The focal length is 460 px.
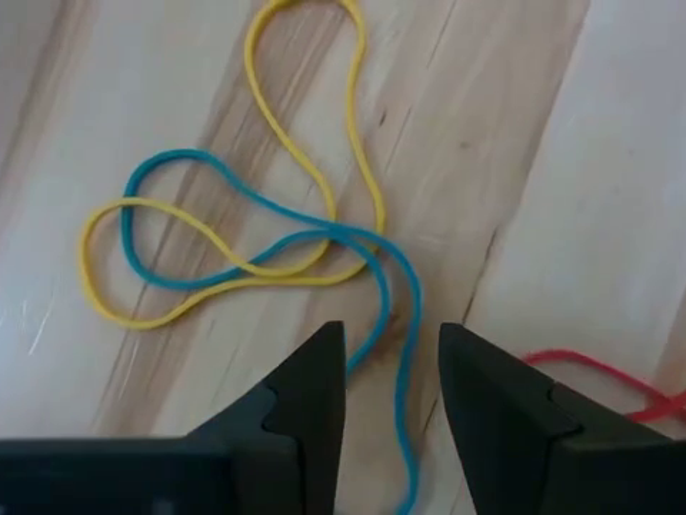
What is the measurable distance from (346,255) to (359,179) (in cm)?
2.0

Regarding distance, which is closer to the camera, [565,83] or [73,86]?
[565,83]

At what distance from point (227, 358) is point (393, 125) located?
75 mm

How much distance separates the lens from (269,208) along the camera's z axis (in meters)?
0.123

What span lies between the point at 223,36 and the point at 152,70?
2.3 centimetres

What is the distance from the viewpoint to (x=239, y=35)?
0.128 meters

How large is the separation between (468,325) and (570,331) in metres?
0.025

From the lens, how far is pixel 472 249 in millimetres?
116

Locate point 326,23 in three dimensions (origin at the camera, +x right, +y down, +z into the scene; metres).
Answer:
(-0.004, -0.063, 0.125)

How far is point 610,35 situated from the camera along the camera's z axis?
0.114 meters

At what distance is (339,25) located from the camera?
0.407 ft

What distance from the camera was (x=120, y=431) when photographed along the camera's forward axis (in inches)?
4.98

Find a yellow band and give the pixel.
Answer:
(273, 271)

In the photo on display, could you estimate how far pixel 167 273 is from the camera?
0.127 m

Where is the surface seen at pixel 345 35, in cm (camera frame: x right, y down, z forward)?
(0.1, -5.9, 12.4)

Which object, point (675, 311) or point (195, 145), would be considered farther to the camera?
point (195, 145)

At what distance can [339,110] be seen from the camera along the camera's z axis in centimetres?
12.3

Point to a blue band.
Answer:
(383,288)
